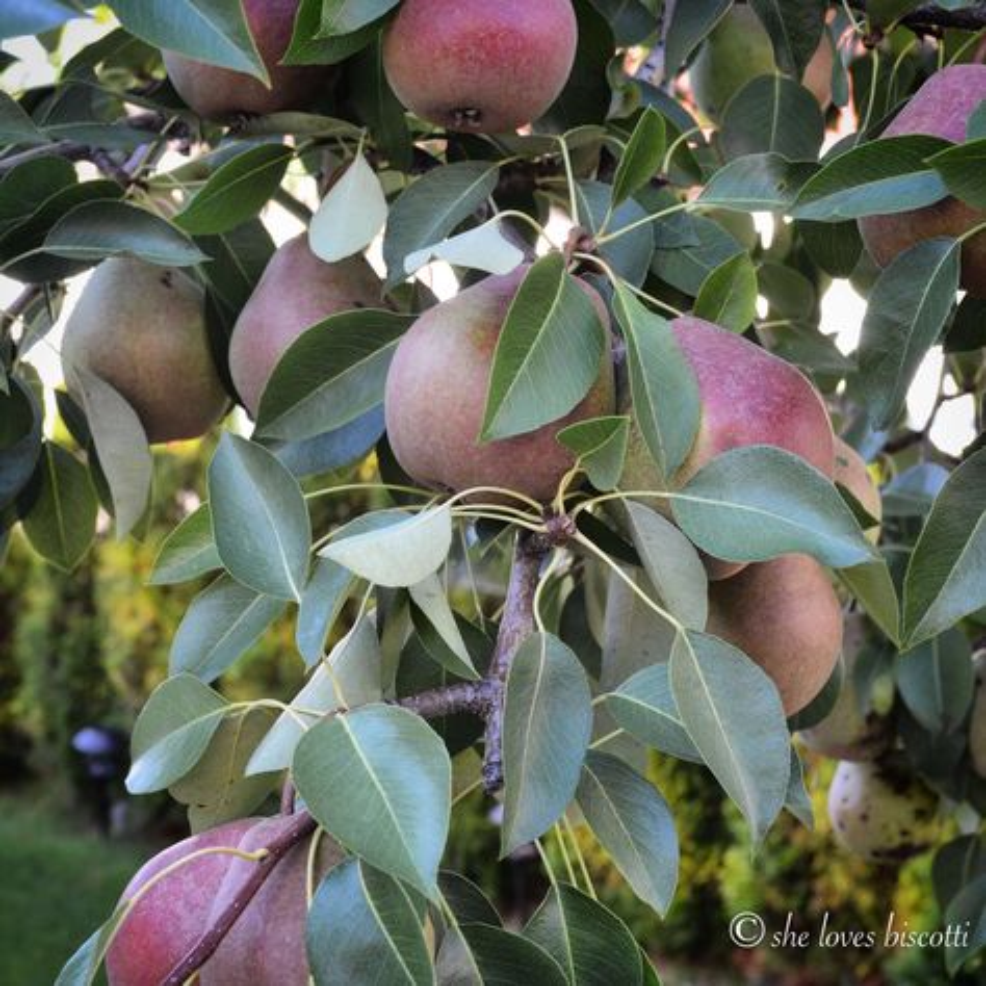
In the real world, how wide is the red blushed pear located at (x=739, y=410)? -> Approximately 6.8 cm
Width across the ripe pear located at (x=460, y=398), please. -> Approximately 6.5 cm
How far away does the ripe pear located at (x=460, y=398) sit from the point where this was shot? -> Approximately 74.7 cm
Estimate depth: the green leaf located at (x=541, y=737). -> Approximately 71.1 cm
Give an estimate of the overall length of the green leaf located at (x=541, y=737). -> Approximately 6.0 cm
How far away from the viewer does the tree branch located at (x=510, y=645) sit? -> Approximately 75.1 cm
